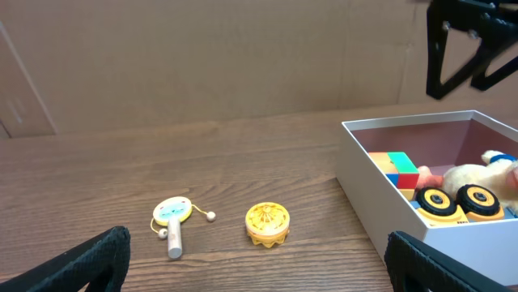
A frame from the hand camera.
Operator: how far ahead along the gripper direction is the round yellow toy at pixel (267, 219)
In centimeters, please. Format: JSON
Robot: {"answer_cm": 16.6}
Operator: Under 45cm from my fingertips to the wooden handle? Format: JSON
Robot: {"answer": true}
